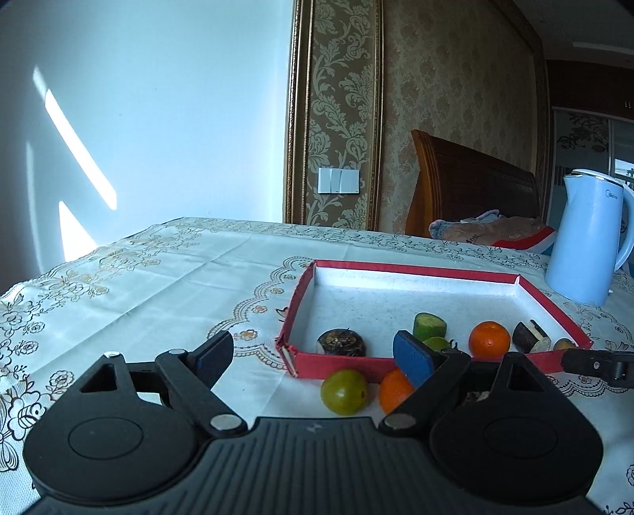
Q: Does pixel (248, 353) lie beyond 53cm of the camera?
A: no
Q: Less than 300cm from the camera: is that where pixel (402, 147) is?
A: yes
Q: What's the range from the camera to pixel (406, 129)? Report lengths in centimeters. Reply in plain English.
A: The depth of pixel (406, 129) is 120.3cm.
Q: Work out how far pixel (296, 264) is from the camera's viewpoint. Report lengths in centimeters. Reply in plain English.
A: The distance from the camera to pixel (296, 264) is 47.6cm.
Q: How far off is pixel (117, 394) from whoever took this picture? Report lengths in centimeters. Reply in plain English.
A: In camera coordinates, pixel (117, 394) has a depth of 6.1cm.
